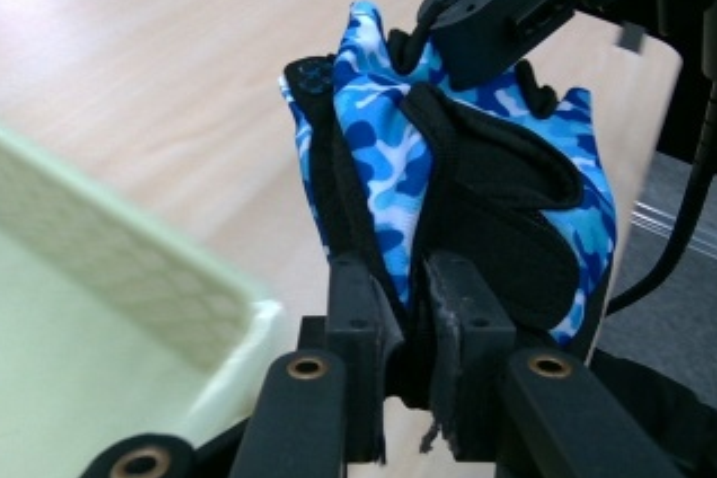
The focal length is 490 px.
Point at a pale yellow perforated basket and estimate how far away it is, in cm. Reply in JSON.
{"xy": [77, 337], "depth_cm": 21.0}
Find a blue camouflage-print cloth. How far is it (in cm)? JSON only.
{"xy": [370, 89], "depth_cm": 10.4}
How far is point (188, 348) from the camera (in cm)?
20.9
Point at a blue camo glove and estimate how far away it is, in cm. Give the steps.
Position in the image: (440, 170)
Edge pixels: (298, 128), (613, 251)
Span in the image = √((613 − 298)² + (251 − 128)²) = 338 px
Real span ≈ 7.3 cm
Depth = focal length × real span / span in the image = 490 × 7.3 / 338 = 10.6 cm
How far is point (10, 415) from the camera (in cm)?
18.8
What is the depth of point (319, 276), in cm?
24.3
